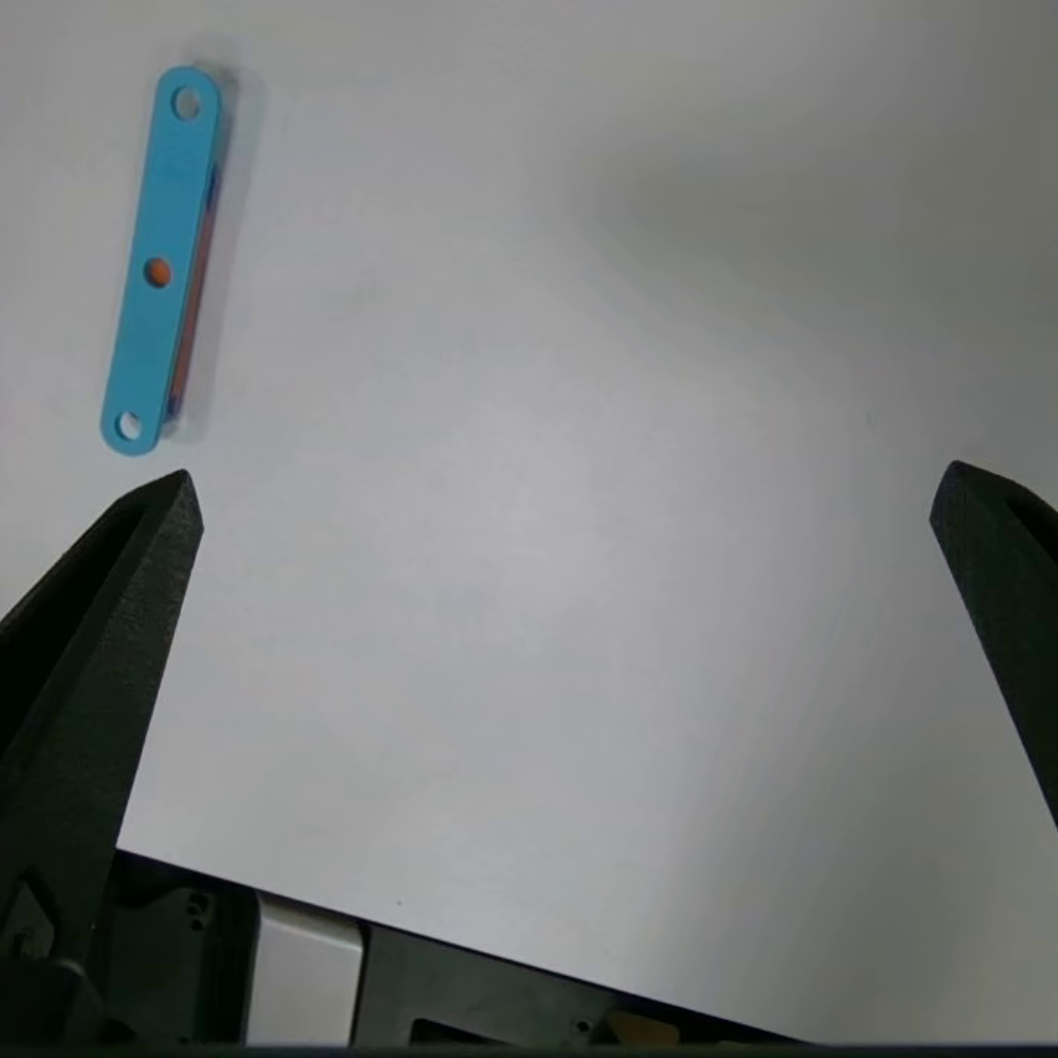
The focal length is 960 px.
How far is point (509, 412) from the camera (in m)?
0.298
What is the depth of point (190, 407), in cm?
31.9
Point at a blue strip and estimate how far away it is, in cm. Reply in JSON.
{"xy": [182, 137], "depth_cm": 28.2}
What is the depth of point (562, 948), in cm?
34.8
